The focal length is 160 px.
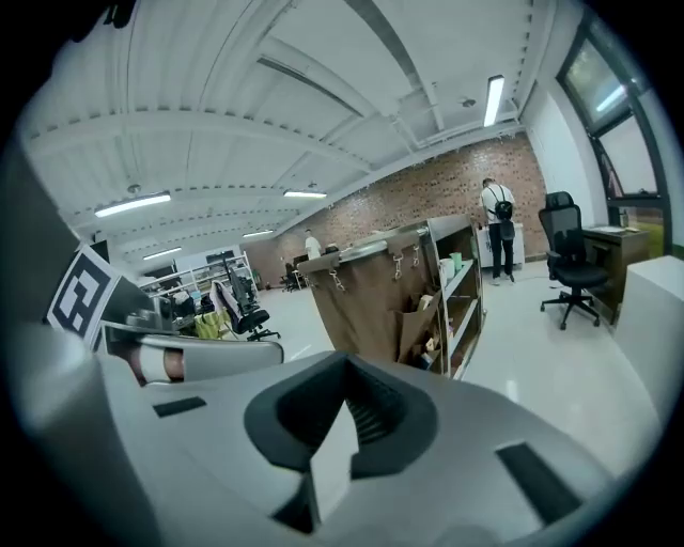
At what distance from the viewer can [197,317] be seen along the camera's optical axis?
1.937 meters

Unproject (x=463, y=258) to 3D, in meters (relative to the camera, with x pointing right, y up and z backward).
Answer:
(0.824, 0.097, -0.965)

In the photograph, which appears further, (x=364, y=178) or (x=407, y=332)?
(x=364, y=178)

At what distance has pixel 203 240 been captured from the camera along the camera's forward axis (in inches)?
157.43

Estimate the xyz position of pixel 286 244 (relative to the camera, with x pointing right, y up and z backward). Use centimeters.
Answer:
(-184.7, 90.3, -501.3)

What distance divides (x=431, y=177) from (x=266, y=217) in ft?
14.955

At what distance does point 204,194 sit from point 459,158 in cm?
494.5

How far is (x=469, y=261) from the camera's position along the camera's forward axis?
0.882 m

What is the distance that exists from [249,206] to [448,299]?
4.887 metres

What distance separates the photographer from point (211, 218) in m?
3.509

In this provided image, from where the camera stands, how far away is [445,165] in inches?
101.36

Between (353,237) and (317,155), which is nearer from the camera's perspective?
(317,155)

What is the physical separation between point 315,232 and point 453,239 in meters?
4.593

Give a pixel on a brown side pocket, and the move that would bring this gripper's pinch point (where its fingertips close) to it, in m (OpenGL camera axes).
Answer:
[419, 321], offset (0.203, -0.075, -0.281)

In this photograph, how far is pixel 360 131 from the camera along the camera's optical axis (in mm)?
2199

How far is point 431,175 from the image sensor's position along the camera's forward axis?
2.826m

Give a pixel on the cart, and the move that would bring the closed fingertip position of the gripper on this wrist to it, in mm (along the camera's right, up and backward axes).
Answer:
(373, 298), offset (76, -10, -265)

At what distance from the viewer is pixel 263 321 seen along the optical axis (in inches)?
90.01

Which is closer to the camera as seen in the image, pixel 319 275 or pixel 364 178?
pixel 319 275
